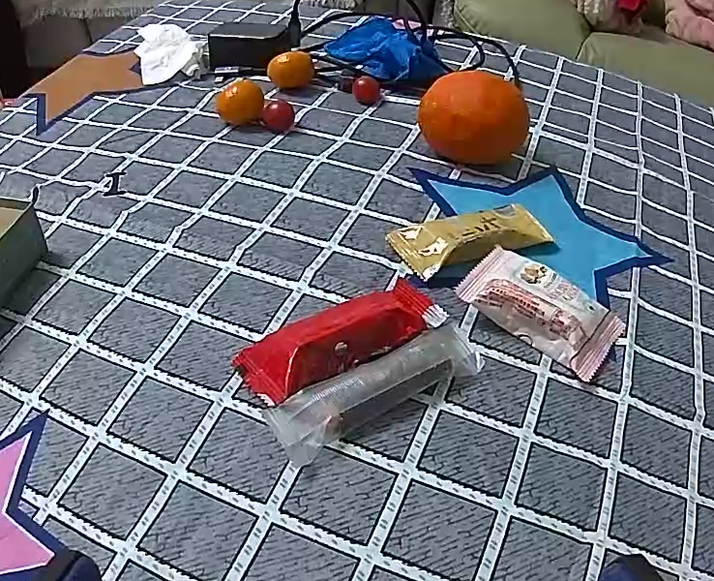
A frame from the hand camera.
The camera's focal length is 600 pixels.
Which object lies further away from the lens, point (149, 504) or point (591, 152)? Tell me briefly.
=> Point (591, 152) is farther.
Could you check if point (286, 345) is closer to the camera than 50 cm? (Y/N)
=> Y.
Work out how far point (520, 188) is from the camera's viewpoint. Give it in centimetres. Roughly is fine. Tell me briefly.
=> 38 cm.
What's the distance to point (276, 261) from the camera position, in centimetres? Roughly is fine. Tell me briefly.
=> 31 cm, roughly.
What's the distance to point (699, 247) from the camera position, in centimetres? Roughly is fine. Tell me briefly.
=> I'd estimate 36 cm.
